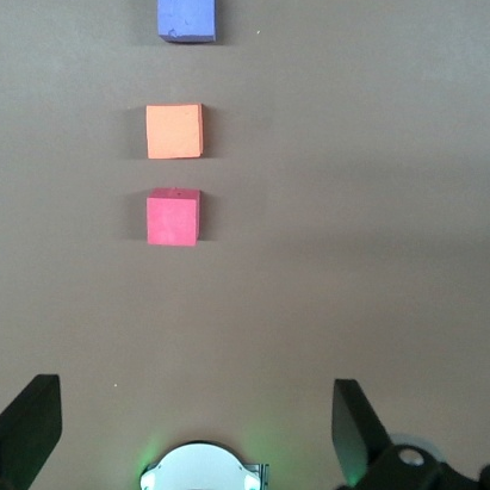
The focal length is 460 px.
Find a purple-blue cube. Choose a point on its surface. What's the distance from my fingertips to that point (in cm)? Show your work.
Where the fingertips would meet: at (197, 405), depth ≈ 16.4 cm
Purple-blue cube: at (185, 7), depth ≈ 49.5 cm
Forward = object depth − fingertip depth = 49.5 − 16.4 = 33.1 cm
Right of the fingertips ≈ -3.4 cm
Down from the fingertips ≈ -30.2 cm
Straight-line distance = √(forward² + right² + down²) = √(33.1² + (-3.4)² + (-30.2)²) = 44.9 cm
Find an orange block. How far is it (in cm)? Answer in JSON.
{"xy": [174, 130], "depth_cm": 52.6}
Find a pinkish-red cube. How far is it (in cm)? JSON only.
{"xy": [174, 217], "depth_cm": 55.8}
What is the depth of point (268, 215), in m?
0.617
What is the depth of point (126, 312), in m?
0.657
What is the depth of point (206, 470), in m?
0.688
